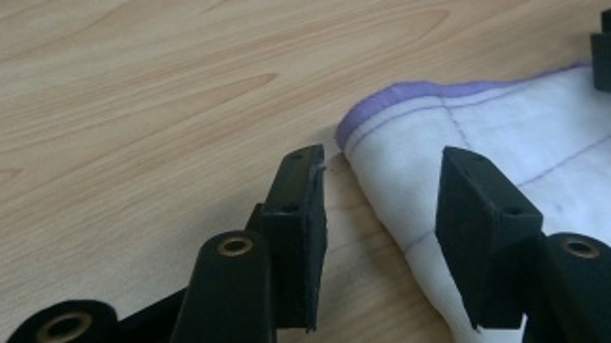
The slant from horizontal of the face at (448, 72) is 0°.
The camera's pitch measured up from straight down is 32°.
